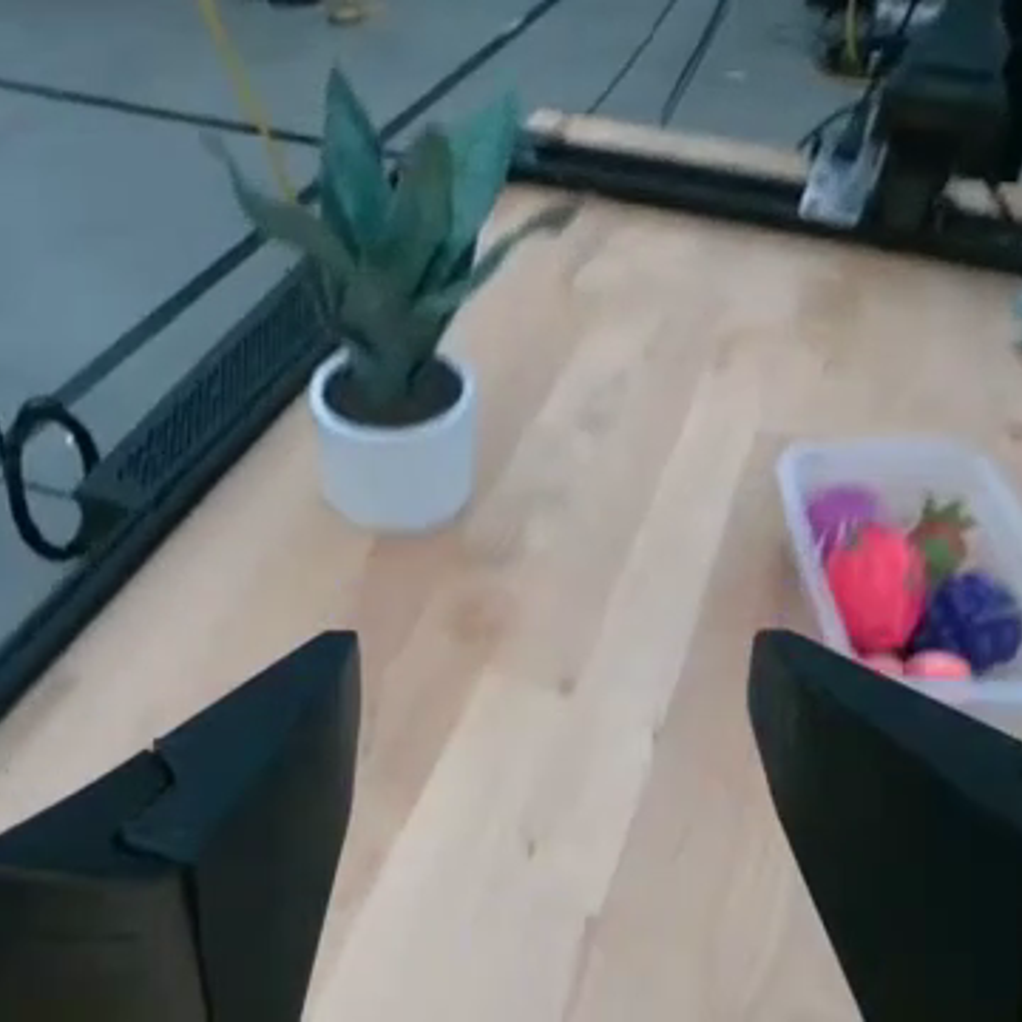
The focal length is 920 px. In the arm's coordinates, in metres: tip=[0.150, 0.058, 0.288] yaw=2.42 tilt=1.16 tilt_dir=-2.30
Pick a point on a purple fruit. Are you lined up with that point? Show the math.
Purple fruit: pixel (847, 506)
Where the gripper would land, going straight down: below the image
Offset right in the image ≈ 0.192 m
Offset up in the image ≈ 0.297 m
Image right, in the arm's axes = (cos(yaw), sin(yaw)) = (cos(2.42), sin(2.42)) = (-0.751, 0.661)
Image up, in the arm's axes = (-sin(yaw), cos(yaw)) = (-0.661, -0.751)
Move = offset right × image right + offset up × image up = 0.192 × (-0.751, 0.661) + 0.297 × (-0.661, -0.751) = (-0.341, -0.096) m
Target = tip + move = (0.150, 0.058) + (-0.341, -0.096) = (-0.191, -0.038) m
Length of the move = √((-0.341)² + (-0.096)²) = 0.354 m
Lined up (within 0.02 m)? 0.354 ≥ 0.02, so no
